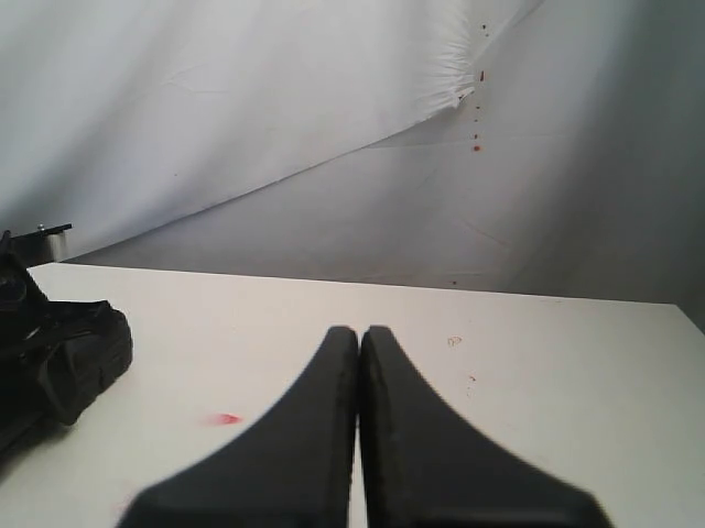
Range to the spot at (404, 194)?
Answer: 92 centimetres
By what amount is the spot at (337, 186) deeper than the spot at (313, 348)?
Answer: 37 centimetres
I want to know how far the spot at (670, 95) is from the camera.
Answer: 82 centimetres
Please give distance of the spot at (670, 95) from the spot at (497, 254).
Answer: 35 centimetres
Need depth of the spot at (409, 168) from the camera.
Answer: 90 centimetres
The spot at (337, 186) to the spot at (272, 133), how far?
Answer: 14 centimetres
